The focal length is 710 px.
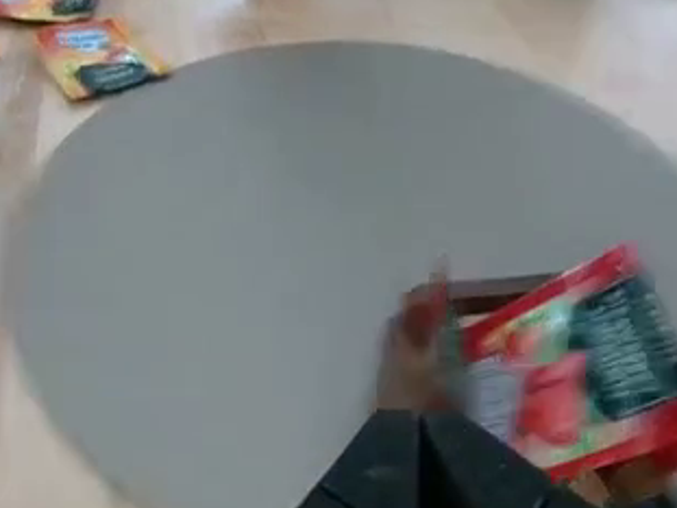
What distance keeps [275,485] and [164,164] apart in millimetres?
201

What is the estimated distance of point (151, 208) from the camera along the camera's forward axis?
363 mm

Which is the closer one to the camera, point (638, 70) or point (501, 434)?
point (501, 434)

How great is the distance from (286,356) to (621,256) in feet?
0.48

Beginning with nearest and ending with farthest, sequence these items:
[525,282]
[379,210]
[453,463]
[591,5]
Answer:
[453,463], [525,282], [379,210], [591,5]

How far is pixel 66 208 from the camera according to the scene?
0.36 meters

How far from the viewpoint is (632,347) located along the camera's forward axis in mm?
197

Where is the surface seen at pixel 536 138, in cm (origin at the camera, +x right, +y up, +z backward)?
(12.3, 7.1, -44.0)

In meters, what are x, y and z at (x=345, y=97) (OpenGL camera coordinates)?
(0.004, 0.098, -0.453)

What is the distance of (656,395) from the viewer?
18.8cm

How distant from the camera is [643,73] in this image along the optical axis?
0.51 metres

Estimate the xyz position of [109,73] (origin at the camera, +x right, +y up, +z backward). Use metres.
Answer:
(-0.143, 0.112, -0.448)

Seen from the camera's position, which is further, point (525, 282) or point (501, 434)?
point (525, 282)

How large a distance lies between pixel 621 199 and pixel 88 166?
297mm

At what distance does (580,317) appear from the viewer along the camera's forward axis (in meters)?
0.21

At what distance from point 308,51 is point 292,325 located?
0.25 meters

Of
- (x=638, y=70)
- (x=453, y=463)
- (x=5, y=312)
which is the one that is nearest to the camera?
(x=453, y=463)

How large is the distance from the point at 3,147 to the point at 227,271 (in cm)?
15.6

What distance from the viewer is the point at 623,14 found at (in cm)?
57.9

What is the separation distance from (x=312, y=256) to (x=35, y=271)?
0.13 meters

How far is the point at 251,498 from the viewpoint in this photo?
253 mm

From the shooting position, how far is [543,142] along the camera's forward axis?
437 mm

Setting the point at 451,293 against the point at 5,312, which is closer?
the point at 451,293
